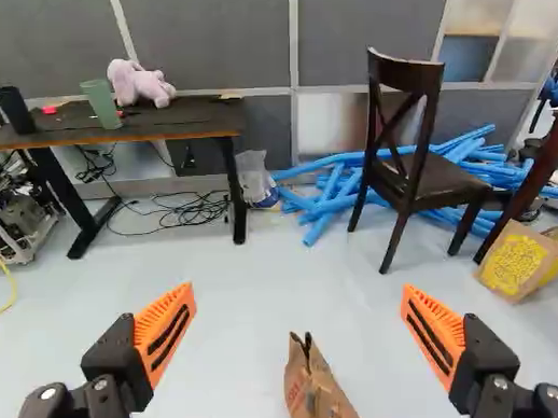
* **the point at (434, 247) depth from viewpoint:** 138.4 cm.
* **the point at (476, 288) minus the point at (278, 412) depth:** 35.0 cm.
* **the point at (311, 158)/the point at (512, 339) farther from lens:** The point at (311, 158).
* **the point at (345, 290) depth from viewpoint:** 117.4 cm.
* **point-to-point distance the point at (212, 278)–the point at (311, 158):** 110.5 cm.
